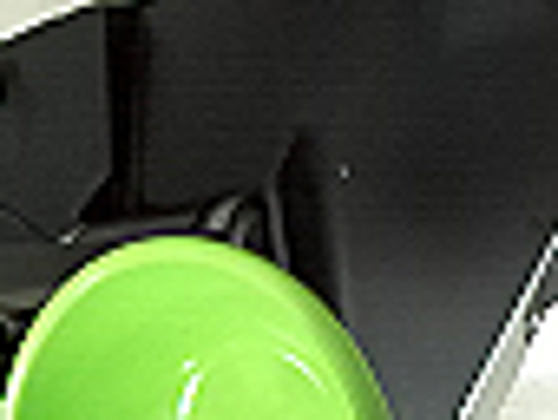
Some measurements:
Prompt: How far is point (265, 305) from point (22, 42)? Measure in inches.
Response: 23.9 inches

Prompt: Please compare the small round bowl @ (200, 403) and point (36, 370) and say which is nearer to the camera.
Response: point (36, 370)

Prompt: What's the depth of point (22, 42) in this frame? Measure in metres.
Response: 0.666 metres

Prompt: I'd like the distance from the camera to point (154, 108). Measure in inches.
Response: 24.1 inches

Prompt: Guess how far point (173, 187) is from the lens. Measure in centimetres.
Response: 58.0 centimetres

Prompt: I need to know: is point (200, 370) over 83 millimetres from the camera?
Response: yes

